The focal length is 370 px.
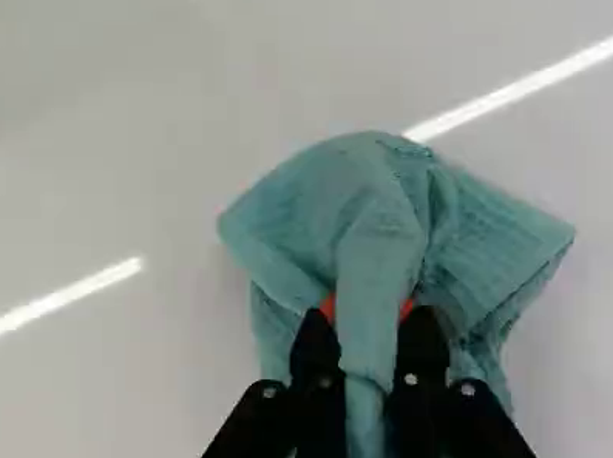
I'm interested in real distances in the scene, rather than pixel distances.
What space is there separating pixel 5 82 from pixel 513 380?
16.20 inches

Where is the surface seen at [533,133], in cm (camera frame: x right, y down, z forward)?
(14.3, -6.1, 21.3)

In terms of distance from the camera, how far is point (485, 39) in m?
0.23

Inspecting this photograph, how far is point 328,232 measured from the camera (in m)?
0.18

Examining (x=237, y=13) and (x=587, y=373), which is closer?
(x=587, y=373)

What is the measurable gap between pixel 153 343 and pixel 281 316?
9.6 centimetres

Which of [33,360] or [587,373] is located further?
[33,360]

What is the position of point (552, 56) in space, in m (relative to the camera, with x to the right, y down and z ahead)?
(0.162, -0.115, 0.221)

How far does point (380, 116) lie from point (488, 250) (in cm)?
11.2

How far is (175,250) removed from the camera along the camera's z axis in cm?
25.2

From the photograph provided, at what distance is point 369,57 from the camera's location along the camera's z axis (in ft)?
0.82

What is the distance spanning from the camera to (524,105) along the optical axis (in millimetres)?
218

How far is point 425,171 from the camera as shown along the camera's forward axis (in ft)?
0.60

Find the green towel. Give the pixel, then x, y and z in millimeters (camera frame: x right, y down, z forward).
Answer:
[351, 193], at (23, -18, 179)

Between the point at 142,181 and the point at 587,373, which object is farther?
the point at 142,181

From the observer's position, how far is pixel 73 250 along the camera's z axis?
10.56 inches

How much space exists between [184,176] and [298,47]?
12.0 cm

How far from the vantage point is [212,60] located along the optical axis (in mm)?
278
